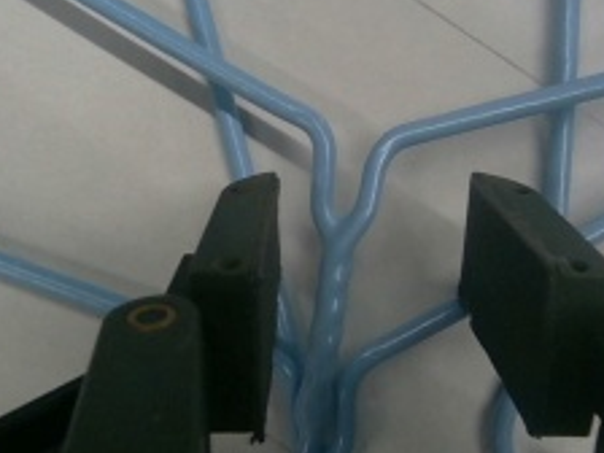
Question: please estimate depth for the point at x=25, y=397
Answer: around 11.7 cm

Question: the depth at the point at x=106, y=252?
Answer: around 11.9 cm

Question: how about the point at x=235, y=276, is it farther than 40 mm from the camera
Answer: yes

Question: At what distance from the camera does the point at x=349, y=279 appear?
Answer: around 11.9 cm

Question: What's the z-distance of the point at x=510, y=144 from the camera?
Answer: around 12.2 cm

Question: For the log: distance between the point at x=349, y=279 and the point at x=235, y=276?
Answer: around 5.1 cm

